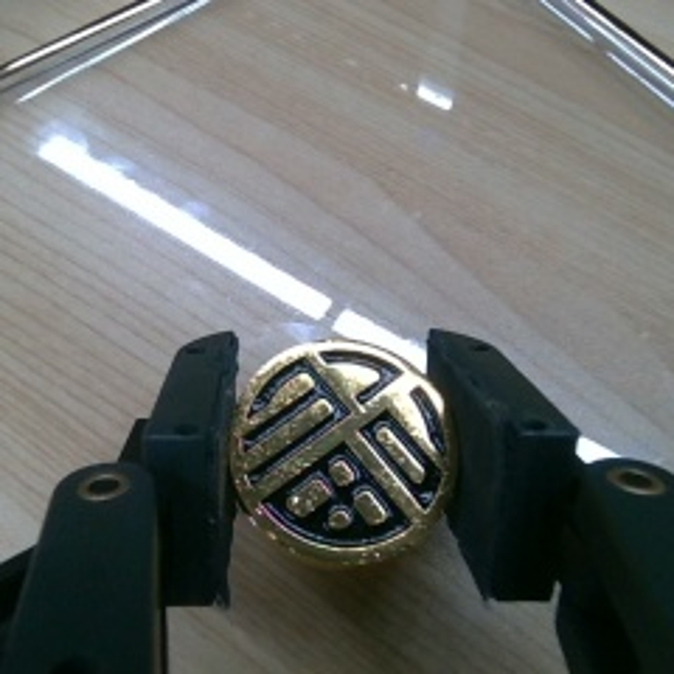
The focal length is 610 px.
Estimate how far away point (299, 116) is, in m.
0.148
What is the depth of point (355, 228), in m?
0.136
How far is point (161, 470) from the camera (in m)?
0.069
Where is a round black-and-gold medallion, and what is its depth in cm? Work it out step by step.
Position in the image: (341, 431)
Endpoints: (231, 453), (453, 453)
Span in the image = 453 - 231 = 222 px
Actual span ~ 2.8 cm
Depth = focal length * actual span / span in the image = 610 * 2.8 / 222 = 7.7 cm
